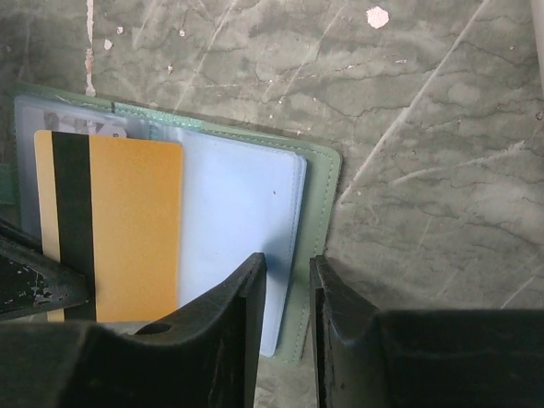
The gap between the jaw tips and the orange-gold card at pixel column 109, row 191 is about eight centimetres.
